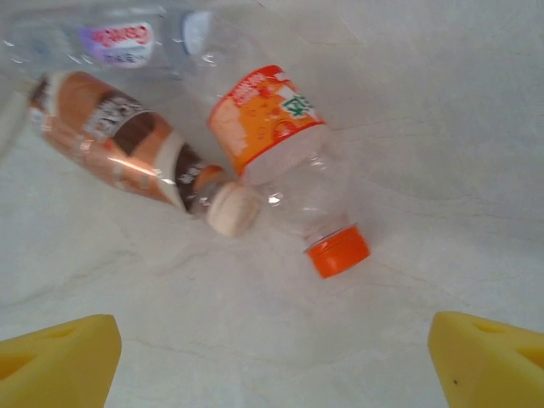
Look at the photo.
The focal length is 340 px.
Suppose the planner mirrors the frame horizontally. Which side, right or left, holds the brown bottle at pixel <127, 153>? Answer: right
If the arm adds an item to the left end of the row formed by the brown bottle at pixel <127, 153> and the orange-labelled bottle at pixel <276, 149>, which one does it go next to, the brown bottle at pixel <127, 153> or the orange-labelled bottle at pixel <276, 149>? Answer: the brown bottle
